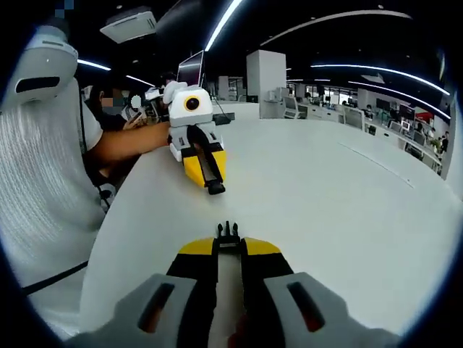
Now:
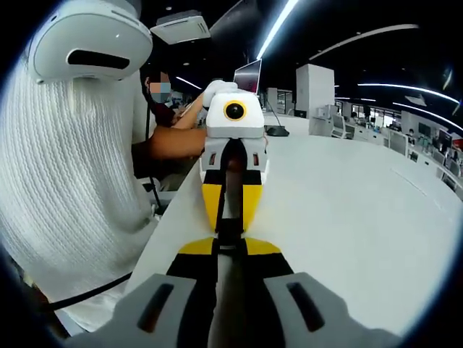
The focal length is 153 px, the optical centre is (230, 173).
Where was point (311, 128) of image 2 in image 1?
[262, 112]
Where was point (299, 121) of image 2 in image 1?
[248, 106]
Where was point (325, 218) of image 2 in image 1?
[249, 199]
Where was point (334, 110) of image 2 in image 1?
[286, 92]
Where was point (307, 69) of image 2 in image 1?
[258, 55]
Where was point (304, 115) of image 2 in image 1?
[256, 100]
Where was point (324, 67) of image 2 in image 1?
[275, 51]
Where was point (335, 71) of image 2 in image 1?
[287, 55]
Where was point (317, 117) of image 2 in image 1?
[268, 101]
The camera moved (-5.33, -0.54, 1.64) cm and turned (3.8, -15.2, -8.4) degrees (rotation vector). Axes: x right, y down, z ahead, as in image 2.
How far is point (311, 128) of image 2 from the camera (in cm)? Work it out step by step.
Same point in image 1: (262, 112)
Lens distortion: too large to triangulate
Estimated depth ≈ 406.7 cm
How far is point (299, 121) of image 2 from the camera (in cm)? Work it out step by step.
Same point in image 1: (248, 106)
Lens distortion: too large to triangulate
Estimated depth ≈ 194.0 cm
